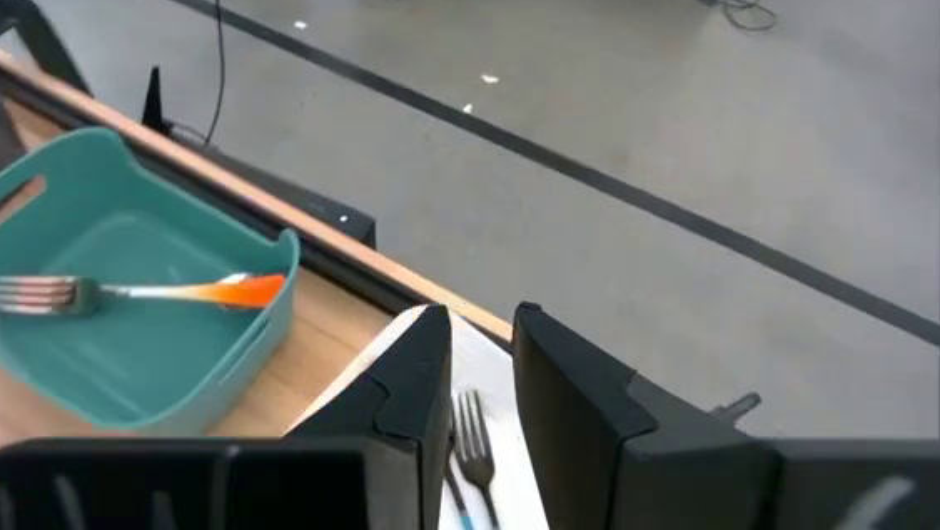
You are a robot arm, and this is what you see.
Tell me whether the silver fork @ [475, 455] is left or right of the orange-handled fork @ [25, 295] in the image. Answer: Right.
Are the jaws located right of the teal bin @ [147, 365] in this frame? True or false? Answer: True.
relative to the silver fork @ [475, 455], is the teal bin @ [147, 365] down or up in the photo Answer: Up.
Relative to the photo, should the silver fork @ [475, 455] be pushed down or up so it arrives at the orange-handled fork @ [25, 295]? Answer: Up.
